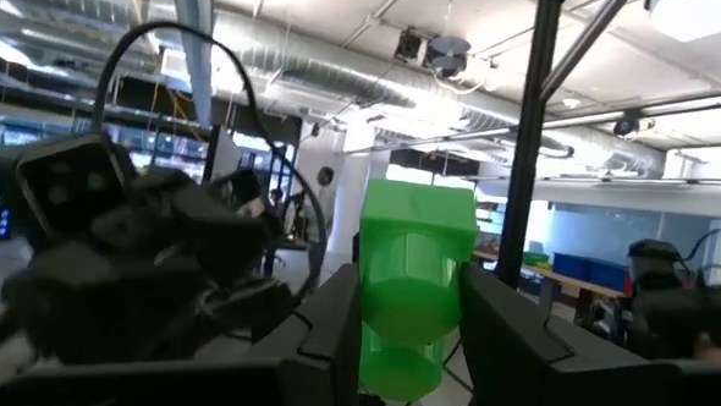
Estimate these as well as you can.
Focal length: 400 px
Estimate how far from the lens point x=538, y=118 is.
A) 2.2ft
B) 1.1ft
A
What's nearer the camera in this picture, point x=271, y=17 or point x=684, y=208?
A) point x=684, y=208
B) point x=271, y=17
B
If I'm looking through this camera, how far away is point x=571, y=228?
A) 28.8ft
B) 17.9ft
B
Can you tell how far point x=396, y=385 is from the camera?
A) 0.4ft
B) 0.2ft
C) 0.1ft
A
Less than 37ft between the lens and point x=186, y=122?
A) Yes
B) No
A
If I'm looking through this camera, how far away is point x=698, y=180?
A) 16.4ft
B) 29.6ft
A
